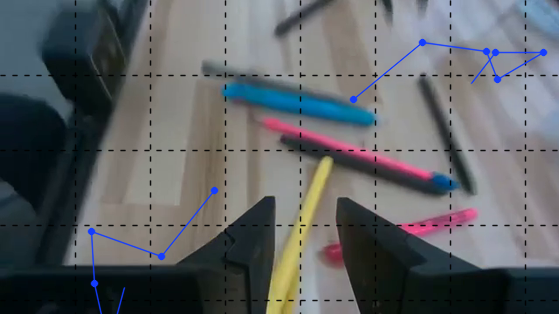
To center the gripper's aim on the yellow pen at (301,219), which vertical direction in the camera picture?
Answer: Down.
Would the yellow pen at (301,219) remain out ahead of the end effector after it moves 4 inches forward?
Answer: No.
